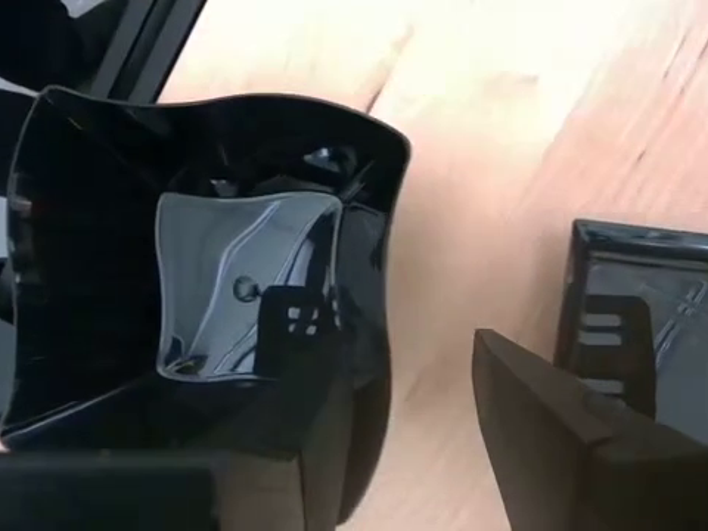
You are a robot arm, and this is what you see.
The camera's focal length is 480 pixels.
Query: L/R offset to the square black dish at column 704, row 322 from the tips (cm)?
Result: From here, 6.9 cm right.
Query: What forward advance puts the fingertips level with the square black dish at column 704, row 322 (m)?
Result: I'd say 0.005 m.
